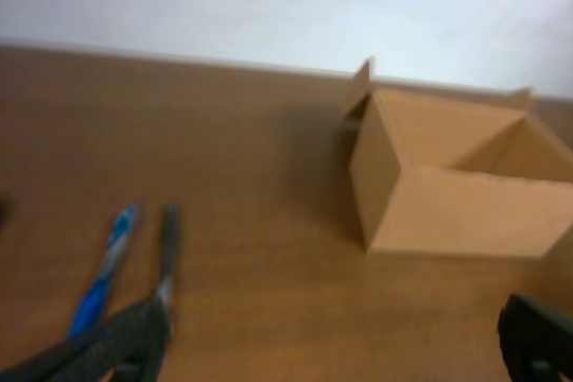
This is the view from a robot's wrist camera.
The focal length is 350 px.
Q1. Sweeping right in the camera image, does the gripper travel toward or away from the blue pen seen at [90, 308]?
A1. away from

Q2. Is the blue pen seen at [90, 308] closer to the right or left edge of the photo?
A2. left

